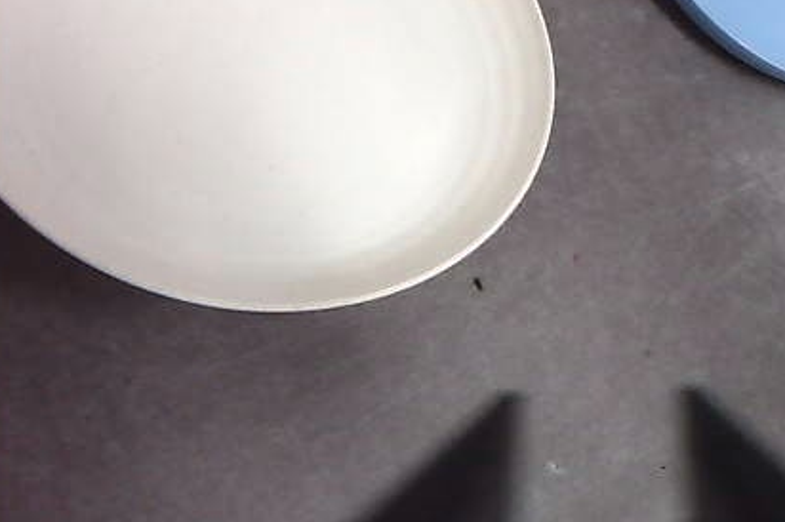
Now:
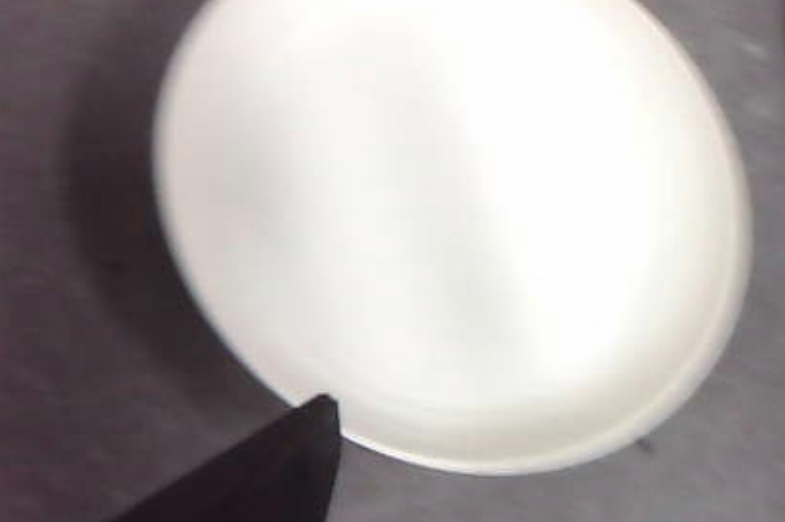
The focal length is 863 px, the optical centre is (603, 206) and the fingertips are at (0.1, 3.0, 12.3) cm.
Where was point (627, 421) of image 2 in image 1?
[450, 258]
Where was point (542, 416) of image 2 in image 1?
[367, 261]
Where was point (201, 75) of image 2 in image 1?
out of view
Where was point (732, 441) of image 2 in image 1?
[565, 271]
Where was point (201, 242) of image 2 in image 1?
out of view
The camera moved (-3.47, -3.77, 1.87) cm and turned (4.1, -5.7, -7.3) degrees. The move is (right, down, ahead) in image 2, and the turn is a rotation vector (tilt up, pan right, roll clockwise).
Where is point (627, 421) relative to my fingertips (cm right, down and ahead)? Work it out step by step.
Same point in image 1: (450, 258)
Lens distortion: small
Corrected for the turn = (450, 258) rotated by (-4.1, 5.7, 7.3) degrees = (527, 305)
Disparity in y = 305 - 421 = -116 px
Pixels from centre = 305 - 206 = 99 px
Depth = (focal length × move down - pixels from centre × move ahead) / disparity = (863 × (-3.77) - 99 × 1.87) / (-116) = (-3253.51 - 185.13) / (-116) = -3438.64 / (-116) = 29.6 cm
Right of the camera = (x - centre x) × depth / focal length = (627 - 603) × 29.6 / 863 = 0.8 cm
Down from the camera = (y - centre y) × depth / focal length = (421 - 206) × 29.6 / 863 = 7.4 cm
Offset = (right, down, depth) - fingertips = (0.8, 7.4, 29.6) - (0.1, 3.0, 12.3) = (0.7, 4.4, 17.3) cm
Would closing now pinch that exact spot? no
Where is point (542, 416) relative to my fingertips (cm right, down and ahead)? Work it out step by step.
Same point in image 1: (367, 261)
Lens distortion: small
Corrected for the turn = (367, 261) rotated by (-4.1, 5.7, 7.3) degrees = (447, 297)
Disparity in y = 297 - 416 = -119 px
Pixels from centre = 297 - 206 = 91 px
Depth = (focal length × move down - pixels from centre × move ahead) / disparity = (863 × (-3.77) - 91 × 1.87) / (-119) = (-3253.51 - 170.17) / (-119) = -3423.68 / (-119) = 28.8 cm
Right of the camera = (x - centre x) × depth / focal length = (542 - 603) × 28.8 / 863 = -2.0 cm
Down from the camera = (y - centre y) × depth / focal length = (416 - 206) × 28.8 / 863 = 7.0 cm
Offset = (right, down, depth) - fingertips = (-2.0, 7.0, 28.8) - (0.1, 3.0, 12.3) = (-2.1, 4.0, 16.5) cm
Would closing now pinch that exact spot? no
